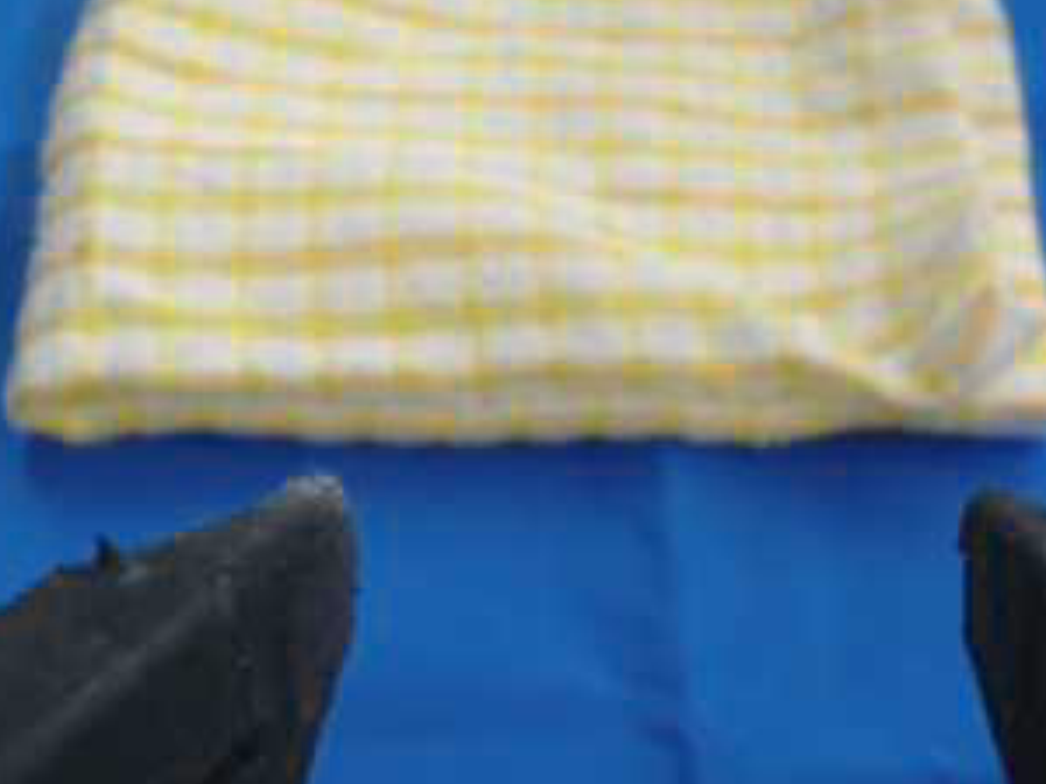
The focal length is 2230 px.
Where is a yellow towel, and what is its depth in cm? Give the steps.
Location: (411, 169)
Edges: (43, 148), (1026, 148)
Apparent size = 1026 − 43 = 983 px
True size ≈ 19.1 cm
Depth = focal length × true size / apparent size = 2230 × 19.1 / 983 = 43.3 cm
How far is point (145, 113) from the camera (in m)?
0.426
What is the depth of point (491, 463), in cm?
39.3
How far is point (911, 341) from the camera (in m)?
0.408
